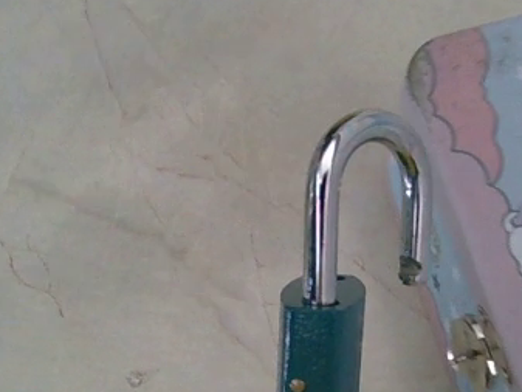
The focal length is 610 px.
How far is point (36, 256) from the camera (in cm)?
23.3
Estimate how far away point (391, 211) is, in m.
0.24
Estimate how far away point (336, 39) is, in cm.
25.7
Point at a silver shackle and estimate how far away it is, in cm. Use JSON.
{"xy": [370, 126], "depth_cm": 7.1}
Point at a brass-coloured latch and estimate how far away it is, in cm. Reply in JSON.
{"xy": [477, 355], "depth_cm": 17.5}
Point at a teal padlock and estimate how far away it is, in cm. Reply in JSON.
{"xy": [322, 301], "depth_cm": 7.0}
